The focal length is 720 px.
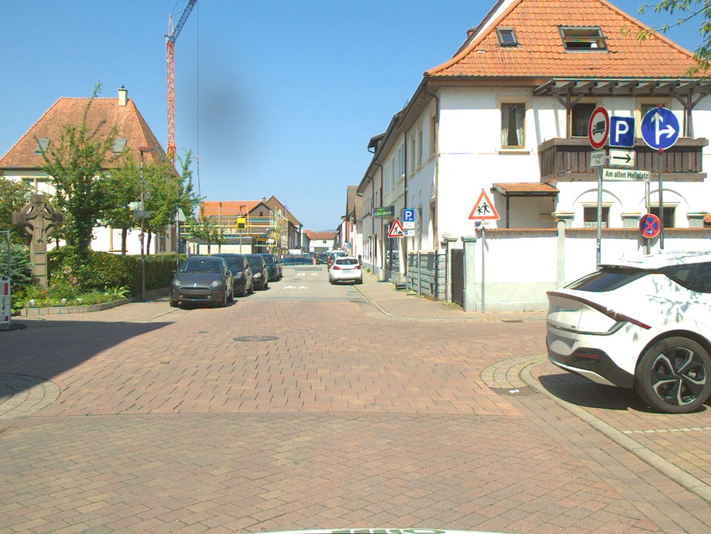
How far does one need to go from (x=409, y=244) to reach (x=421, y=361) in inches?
824

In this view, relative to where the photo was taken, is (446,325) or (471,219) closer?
(446,325)

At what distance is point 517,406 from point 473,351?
3.73 metres

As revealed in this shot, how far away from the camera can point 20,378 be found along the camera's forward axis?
9.43 meters

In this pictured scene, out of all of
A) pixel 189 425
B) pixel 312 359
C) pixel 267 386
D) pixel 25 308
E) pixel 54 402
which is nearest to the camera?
pixel 189 425

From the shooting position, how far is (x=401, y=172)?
34.1 metres

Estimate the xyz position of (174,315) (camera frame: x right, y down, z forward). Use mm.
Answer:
(-4825, 1238, 19151)

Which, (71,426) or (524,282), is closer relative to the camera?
(71,426)

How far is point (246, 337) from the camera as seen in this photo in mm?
12702

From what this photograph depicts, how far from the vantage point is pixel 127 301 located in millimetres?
21931

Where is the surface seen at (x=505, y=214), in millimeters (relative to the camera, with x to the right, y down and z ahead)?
(4758, -1598, 22891)

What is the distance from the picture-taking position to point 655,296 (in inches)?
272

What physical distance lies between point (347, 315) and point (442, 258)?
5240 millimetres

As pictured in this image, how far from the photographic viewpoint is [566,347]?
7780 millimetres

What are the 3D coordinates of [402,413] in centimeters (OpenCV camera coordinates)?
(47, 138, 711)

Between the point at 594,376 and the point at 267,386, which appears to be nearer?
the point at 594,376

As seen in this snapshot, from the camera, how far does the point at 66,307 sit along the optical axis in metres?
18.7

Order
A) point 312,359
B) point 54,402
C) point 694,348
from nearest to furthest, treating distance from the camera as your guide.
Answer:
point 694,348 < point 54,402 < point 312,359

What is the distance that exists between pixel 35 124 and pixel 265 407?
57392 mm

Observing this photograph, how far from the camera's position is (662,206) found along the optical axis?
2171 cm

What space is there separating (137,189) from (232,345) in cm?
1142

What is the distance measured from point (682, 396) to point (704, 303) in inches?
35.7

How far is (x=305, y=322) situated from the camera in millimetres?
15915
